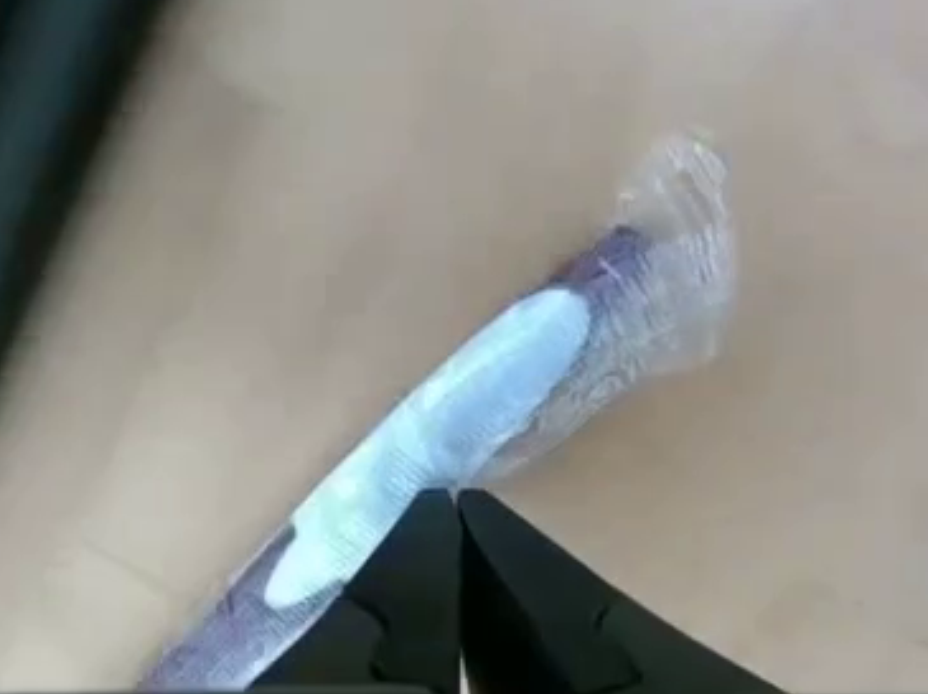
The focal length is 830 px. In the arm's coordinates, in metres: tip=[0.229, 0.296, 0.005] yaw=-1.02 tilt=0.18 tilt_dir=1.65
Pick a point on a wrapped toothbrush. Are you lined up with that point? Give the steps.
Wrapped toothbrush: pixel (471, 405)
Going straight down, the gripper lands at: (454, 485)
Offset right in the picture ≈ 0.003 m
Offset up in the picture ≈ 0.014 m
Picture right, in the arm's axes = (cos(yaw), sin(yaw)) = (cos(-1.02), sin(-1.02)) = (0.523, -0.852)
Picture up, in the arm's axes = (-sin(yaw), cos(yaw)) = (0.852, 0.523)
Move = offset right · picture right + offset up · picture up = 0.003 · (0.523, -0.852) + 0.014 · (0.852, 0.523) = (0.013, 0.005) m
Goal = tip + move = (0.229, 0.296) + (0.013, 0.005) = (0.242, 0.301) m
Distance to move = √(0.013² + 0.005²) = 0.014 m
Lined up (within 0.02 m)? 0.014 < 0.02, so yes
